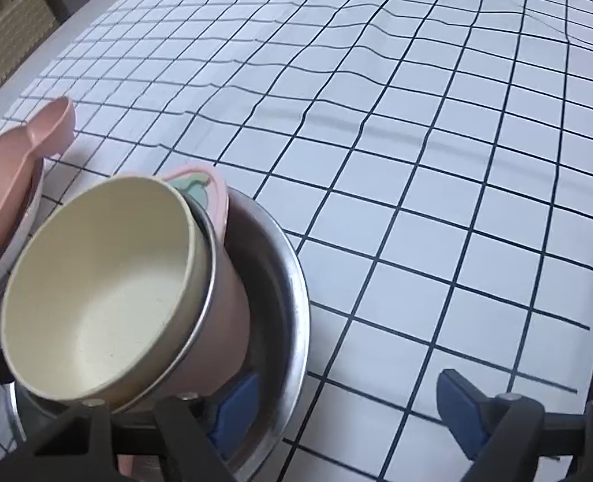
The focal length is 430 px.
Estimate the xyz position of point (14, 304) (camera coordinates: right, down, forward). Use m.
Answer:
(-0.142, 0.028, 0.179)

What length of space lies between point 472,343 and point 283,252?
11.0 centimetres

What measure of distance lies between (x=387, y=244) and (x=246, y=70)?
0.735 feet

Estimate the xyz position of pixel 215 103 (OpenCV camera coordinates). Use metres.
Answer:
(-0.072, -0.119, 0.357)

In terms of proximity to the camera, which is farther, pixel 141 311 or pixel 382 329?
pixel 382 329

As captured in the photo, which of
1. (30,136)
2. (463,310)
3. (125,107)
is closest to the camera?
(463,310)

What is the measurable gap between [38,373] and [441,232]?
0.231m

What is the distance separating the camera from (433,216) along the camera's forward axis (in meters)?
0.255

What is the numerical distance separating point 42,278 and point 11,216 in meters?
0.132

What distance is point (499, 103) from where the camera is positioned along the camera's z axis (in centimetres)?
29.3

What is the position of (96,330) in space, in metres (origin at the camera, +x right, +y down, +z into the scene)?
(-0.096, 0.040, 0.184)

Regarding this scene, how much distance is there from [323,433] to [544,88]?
1.011 ft

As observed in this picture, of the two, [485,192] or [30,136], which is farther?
[30,136]

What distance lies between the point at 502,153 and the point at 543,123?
0.168 ft

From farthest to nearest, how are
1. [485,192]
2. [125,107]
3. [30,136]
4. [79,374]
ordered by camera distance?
[125,107], [30,136], [485,192], [79,374]

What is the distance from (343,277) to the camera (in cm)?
24.7

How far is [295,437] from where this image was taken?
20.6 cm

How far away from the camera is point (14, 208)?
0.285 m

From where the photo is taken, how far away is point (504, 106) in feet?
0.954

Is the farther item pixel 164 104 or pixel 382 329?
pixel 164 104

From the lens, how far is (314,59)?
36.1cm

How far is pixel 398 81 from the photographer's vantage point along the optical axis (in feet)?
1.071

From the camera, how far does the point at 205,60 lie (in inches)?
15.84
